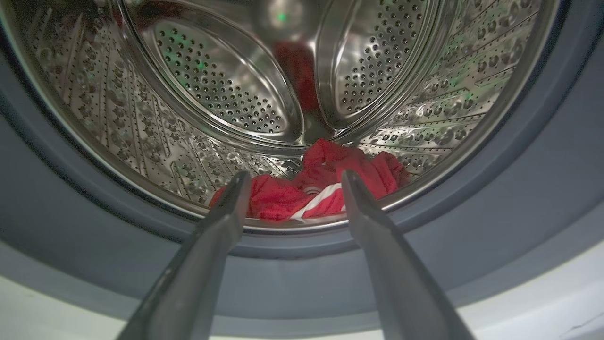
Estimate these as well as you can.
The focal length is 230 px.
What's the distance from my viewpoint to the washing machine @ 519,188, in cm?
13.2 cm
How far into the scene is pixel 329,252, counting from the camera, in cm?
19.3 cm
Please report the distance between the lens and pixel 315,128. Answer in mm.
502 mm
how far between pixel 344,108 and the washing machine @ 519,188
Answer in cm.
37.1 cm
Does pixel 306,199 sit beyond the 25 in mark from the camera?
No
